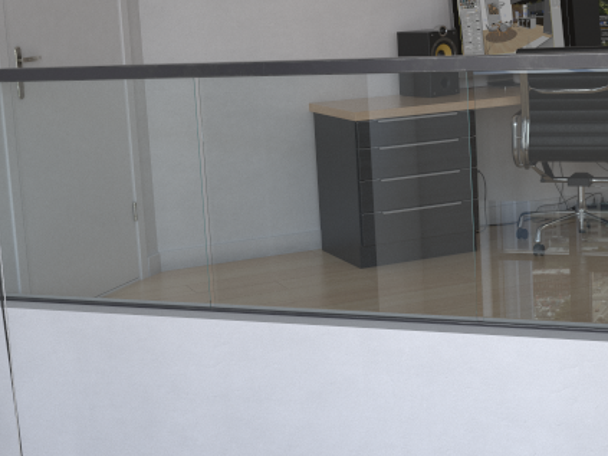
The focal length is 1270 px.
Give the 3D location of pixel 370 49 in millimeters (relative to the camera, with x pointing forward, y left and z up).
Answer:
(6482, -339, 913)

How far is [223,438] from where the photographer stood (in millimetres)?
4638

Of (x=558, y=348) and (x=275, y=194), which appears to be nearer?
(x=558, y=348)

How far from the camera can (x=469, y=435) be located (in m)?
4.24

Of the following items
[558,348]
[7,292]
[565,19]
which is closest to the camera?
[558,348]

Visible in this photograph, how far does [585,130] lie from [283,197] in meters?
1.09

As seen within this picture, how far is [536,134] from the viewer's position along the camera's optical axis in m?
4.04

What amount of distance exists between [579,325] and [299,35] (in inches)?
107

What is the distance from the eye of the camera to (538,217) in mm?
4094

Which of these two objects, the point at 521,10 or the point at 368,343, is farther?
the point at 521,10

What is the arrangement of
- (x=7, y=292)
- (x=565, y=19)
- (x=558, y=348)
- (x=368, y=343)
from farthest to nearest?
(x=565, y=19), (x=7, y=292), (x=368, y=343), (x=558, y=348)

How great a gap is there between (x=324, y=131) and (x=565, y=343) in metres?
1.08

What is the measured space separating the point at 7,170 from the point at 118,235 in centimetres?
53

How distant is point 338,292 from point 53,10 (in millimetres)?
1913

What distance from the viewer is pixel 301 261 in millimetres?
4483

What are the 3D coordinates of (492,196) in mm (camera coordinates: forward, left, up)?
(4144, -616, 104)

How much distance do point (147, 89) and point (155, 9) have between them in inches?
61.7

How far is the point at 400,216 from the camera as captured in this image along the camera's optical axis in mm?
4292

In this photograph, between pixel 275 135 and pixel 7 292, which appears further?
pixel 7 292

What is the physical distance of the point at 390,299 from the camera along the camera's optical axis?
437 cm

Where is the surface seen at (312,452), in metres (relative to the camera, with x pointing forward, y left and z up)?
(4.50, -0.03, -0.78)

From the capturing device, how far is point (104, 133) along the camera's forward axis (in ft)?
15.4

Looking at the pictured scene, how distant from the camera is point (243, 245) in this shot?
4.56 metres
